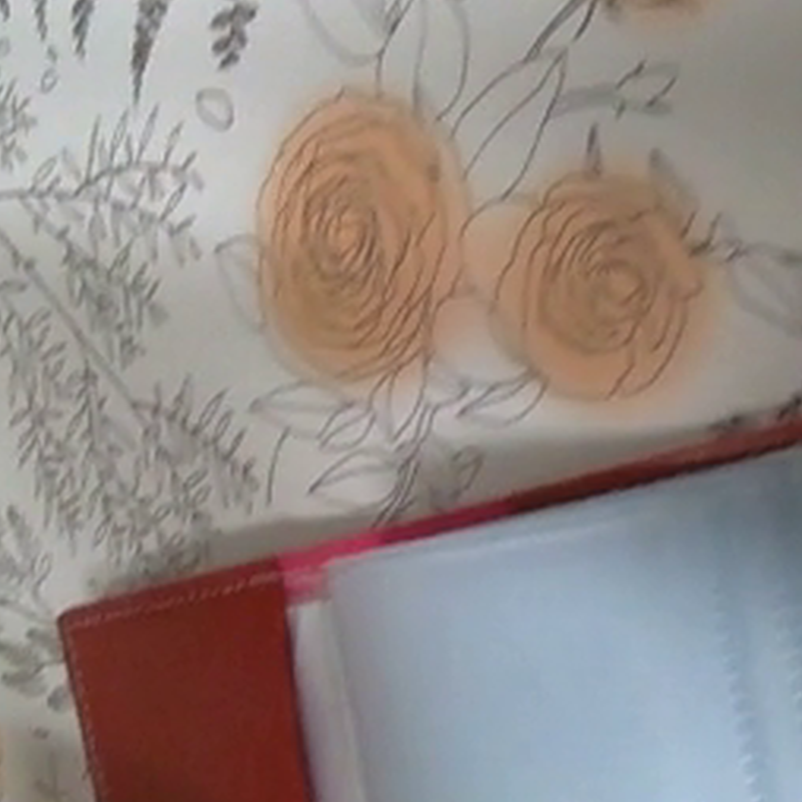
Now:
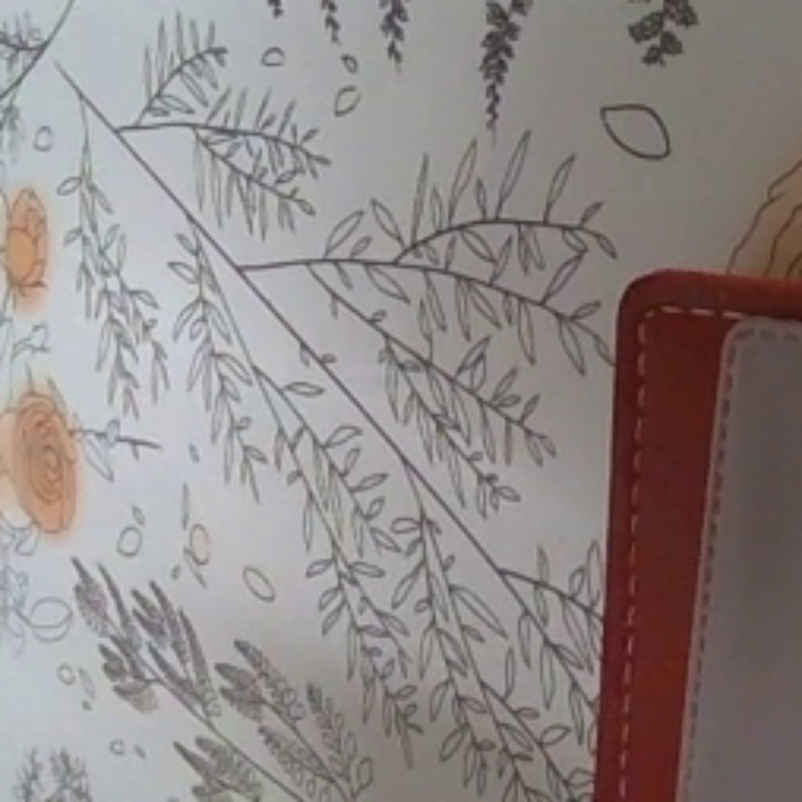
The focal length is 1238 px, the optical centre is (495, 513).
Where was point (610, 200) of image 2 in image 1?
[201, 151]
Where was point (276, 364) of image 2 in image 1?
out of view
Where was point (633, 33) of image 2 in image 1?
[214, 48]
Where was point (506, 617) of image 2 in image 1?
[136, 435]
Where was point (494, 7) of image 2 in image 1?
[139, 25]
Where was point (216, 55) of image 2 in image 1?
out of view
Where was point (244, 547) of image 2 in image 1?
out of view
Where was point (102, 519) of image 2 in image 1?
out of view
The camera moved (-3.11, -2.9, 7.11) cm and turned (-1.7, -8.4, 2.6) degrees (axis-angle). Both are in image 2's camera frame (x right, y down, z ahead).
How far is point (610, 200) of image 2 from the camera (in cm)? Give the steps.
Same point in image 1: (201, 151)
Lens distortion: small
Without the rotation = (201, 151) rotated by (1.7, 8.4, -2.6) degrees = (369, 130)
Disparity in x = 369 - 610 = -241 px
Pixels from centre = 369 - 495 = -126 px
Depth = (focal length * move right - pixels from centre * move ahead) / disparity = (1238 * (-3.11) - (-126) * 7.11) / (-241) = (-3850.18 - (-895.86)) / (-241) = -2954.32 / (-241) = 12.3 cm
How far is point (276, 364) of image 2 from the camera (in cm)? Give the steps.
Same point in image 1: out of view, so can't triangulate
Depth by eye ~ 16.7 cm
